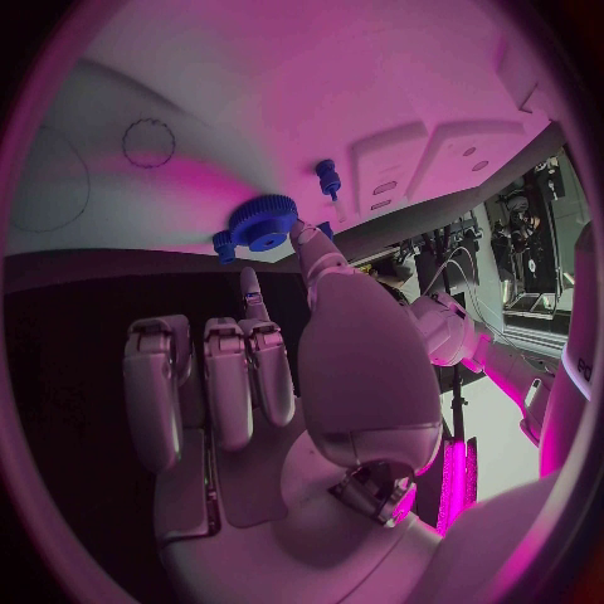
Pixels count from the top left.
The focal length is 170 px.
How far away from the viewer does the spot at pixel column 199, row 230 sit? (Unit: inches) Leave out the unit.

4.7

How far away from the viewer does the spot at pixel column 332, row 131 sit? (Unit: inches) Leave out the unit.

2.8

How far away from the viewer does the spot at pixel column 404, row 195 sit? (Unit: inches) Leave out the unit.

6.2

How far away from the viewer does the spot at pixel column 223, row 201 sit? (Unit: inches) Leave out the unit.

3.9

